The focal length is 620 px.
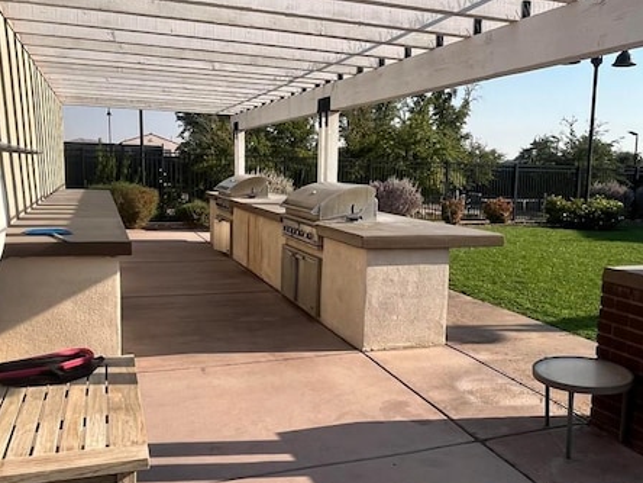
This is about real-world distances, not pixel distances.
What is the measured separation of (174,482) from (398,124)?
22.6 meters

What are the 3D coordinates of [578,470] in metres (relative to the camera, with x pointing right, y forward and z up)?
(1.36, 3.22, -1.21)

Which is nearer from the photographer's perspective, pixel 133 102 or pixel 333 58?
pixel 333 58

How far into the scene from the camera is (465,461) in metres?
3.31

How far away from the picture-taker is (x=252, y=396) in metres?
4.20

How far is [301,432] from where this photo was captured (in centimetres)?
364

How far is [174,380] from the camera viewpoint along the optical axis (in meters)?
4.51

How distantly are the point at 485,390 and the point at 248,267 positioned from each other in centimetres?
561

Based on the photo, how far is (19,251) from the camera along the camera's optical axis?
3927 millimetres

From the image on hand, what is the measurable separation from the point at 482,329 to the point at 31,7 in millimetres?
5192

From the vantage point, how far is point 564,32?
189 inches

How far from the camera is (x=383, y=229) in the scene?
5.64 meters

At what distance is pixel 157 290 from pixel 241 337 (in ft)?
8.19

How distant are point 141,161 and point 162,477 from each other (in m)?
15.8

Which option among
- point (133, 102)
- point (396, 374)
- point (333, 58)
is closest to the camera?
point (396, 374)

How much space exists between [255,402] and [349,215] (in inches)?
105

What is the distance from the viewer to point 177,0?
505 cm

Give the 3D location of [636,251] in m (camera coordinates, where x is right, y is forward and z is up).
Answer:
(6.23, 12.05, -0.20)

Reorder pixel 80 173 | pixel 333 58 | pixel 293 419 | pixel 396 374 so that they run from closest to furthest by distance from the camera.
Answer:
pixel 293 419 < pixel 396 374 < pixel 333 58 < pixel 80 173

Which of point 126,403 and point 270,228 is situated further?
point 270,228

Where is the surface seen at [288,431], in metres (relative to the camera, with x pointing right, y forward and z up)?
(-0.19, 3.66, -1.12)

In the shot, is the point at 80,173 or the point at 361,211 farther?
the point at 80,173

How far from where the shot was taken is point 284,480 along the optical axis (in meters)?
3.09
